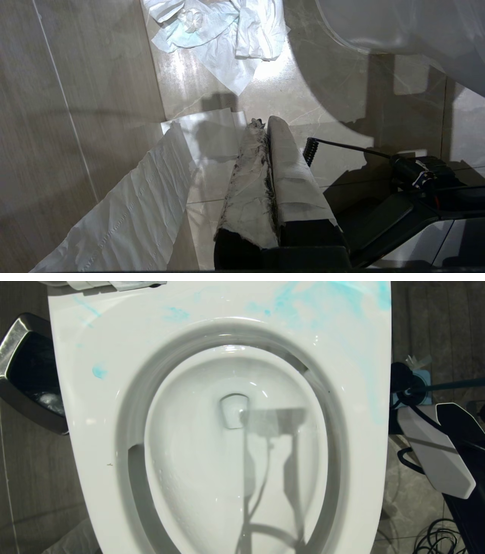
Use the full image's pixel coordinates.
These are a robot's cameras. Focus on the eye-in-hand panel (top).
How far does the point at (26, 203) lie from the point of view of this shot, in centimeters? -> Depth: 21.1 cm.
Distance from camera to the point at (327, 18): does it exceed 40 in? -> no
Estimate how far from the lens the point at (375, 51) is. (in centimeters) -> Its depth is about 53.2 cm.
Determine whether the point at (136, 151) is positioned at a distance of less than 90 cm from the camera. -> yes
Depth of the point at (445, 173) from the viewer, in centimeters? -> Depth: 44.4 cm.
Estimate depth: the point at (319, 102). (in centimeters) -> Its depth is about 58.2 cm.
